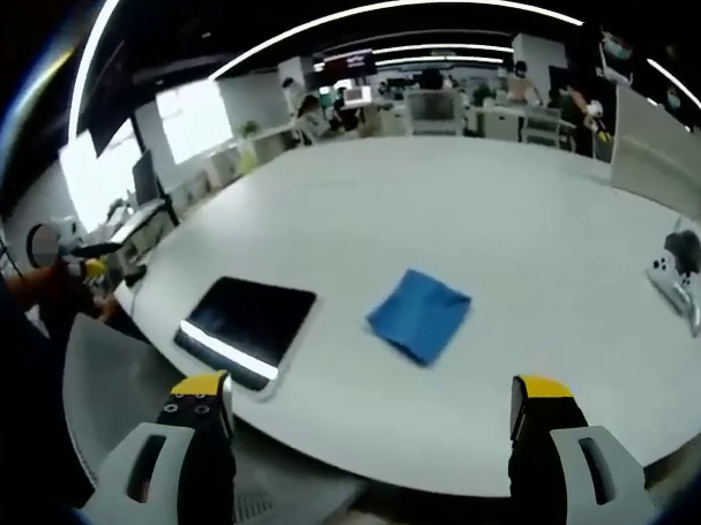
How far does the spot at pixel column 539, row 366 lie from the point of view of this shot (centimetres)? Depth: 18 centimetres.
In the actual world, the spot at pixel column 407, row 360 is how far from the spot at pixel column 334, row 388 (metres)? Around 0.08 metres, point to point.
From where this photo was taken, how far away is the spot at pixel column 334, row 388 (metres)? Close to 0.22 metres.
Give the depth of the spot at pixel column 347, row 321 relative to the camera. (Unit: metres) About 0.29 metres.
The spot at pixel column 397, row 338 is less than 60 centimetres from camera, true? yes
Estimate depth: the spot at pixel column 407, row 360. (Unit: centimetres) 23 centimetres from the camera.
